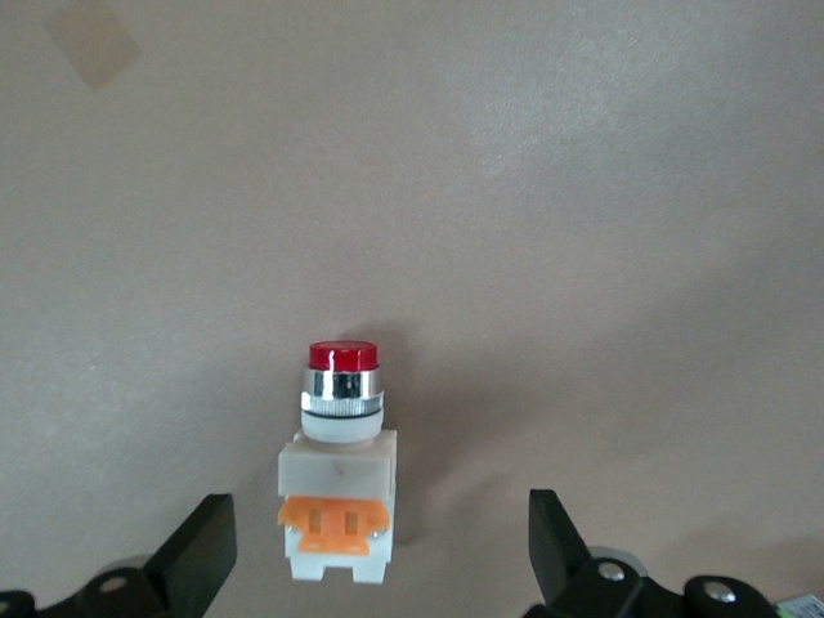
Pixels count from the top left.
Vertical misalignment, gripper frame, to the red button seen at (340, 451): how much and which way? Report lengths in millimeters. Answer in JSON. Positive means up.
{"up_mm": 17}
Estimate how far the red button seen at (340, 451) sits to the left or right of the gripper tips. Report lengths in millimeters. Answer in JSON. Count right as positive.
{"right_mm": -15}
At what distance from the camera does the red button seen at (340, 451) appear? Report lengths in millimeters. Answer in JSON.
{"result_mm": 166}
